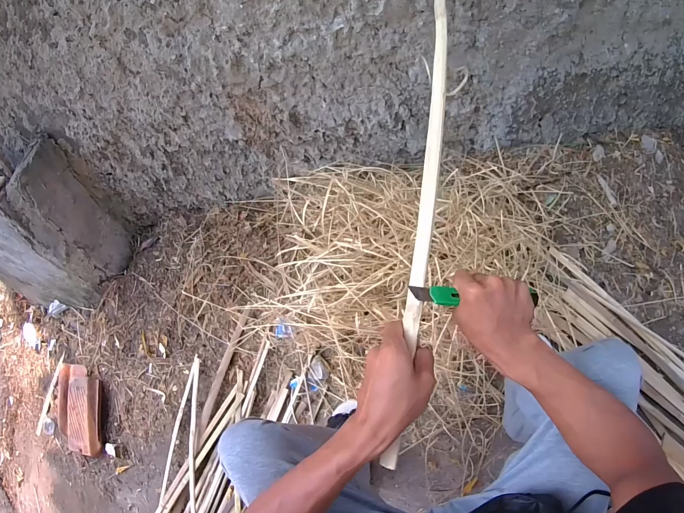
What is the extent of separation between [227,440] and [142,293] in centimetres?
83.9

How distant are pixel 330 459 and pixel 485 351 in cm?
20.0

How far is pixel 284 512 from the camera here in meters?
0.294

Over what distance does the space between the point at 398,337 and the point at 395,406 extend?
73 mm

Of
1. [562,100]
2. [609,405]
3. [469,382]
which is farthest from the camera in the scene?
[562,100]

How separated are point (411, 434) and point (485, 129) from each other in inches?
34.87

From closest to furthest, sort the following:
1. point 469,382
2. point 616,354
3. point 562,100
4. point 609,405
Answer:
point 609,405
point 616,354
point 469,382
point 562,100

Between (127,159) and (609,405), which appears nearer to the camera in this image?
(609,405)

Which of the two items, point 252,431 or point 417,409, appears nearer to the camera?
point 417,409

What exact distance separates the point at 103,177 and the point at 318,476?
42.68 inches

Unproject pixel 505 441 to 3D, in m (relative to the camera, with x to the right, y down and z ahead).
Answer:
(0.383, 0.463, 0.695)

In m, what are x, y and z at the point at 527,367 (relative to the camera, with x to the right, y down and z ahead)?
(0.195, 0.124, 0.323)

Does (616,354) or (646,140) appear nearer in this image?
(616,354)

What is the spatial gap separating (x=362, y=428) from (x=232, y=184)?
36.16 inches

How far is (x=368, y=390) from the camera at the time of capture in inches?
13.06

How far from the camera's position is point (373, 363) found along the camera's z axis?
1.109 ft

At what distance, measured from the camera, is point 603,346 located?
1.174 feet

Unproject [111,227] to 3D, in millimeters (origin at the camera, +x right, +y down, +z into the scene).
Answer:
(-837, -83, 1057)

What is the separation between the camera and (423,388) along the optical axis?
320 mm

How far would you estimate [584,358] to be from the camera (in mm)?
349

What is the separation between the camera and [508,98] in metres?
0.845

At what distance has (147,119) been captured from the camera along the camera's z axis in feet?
2.626

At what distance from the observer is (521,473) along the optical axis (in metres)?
0.359
